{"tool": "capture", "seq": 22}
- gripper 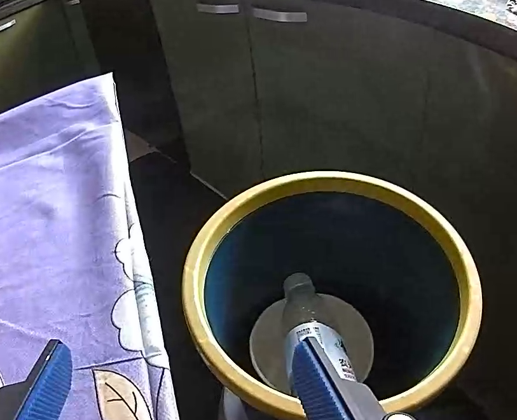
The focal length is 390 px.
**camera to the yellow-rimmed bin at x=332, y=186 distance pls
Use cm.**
That's 36.8 centimeters.

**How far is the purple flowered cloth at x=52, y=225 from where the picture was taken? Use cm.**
About 27.5 centimeters from the camera.

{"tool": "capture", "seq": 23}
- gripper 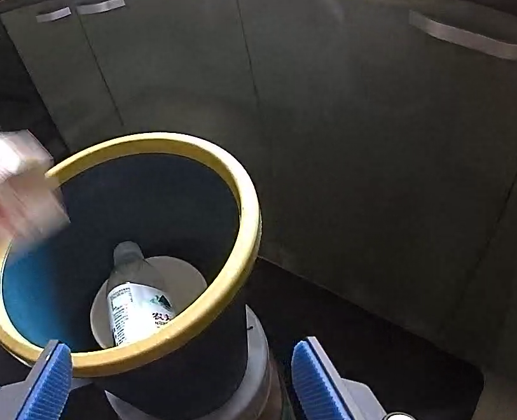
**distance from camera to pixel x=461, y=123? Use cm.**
Approximately 43.7 centimeters.

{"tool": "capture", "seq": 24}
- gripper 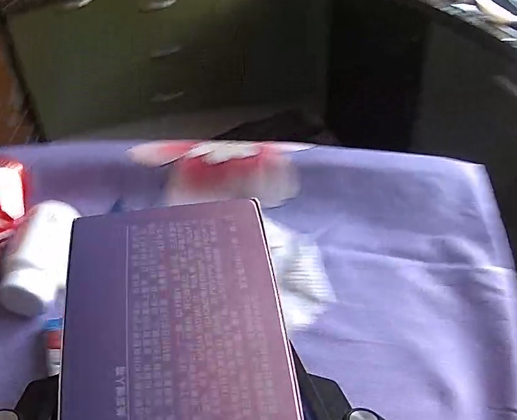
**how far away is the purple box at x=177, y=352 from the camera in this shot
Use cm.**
It's roughly 7.3 centimeters from the lens.

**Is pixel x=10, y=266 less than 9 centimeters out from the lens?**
no

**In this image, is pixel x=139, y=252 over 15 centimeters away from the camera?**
no

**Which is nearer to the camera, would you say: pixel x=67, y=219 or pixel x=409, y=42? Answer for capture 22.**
Should be pixel x=67, y=219.

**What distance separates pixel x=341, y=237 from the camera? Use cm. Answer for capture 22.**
38.6 centimeters, roughly.

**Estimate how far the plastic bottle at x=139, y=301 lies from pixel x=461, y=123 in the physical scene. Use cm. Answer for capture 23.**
Approximately 42.6 centimeters.

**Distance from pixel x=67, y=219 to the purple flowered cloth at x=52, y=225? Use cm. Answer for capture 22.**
It comes to 1.3 centimeters.

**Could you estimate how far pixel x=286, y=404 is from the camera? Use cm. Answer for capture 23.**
52.4 centimeters.

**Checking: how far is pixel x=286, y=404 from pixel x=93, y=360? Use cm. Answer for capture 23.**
Just about 40.2 centimeters.

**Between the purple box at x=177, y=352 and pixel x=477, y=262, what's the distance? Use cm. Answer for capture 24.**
My estimate is 28.8 centimeters.

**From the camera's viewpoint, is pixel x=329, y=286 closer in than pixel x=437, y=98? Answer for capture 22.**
yes

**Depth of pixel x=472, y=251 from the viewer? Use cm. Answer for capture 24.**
Somewhere near 29.1 centimeters.

